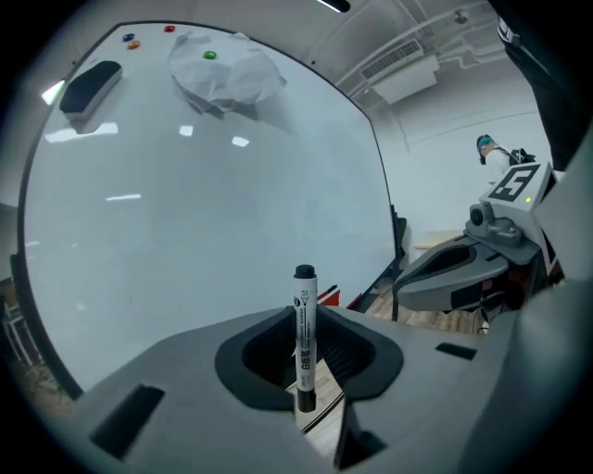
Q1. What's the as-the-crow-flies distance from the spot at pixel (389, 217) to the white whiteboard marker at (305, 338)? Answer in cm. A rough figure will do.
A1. About 80 centimetres.

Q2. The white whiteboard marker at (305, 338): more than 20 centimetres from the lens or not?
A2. No.

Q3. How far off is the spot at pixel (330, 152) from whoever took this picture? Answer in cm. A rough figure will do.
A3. About 37 centimetres.

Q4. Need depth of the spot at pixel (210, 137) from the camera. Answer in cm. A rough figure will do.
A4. About 17 centimetres.

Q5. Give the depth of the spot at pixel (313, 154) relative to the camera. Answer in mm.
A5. About 319 millimetres.

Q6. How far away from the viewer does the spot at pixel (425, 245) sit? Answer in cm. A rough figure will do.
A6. About 103 centimetres.

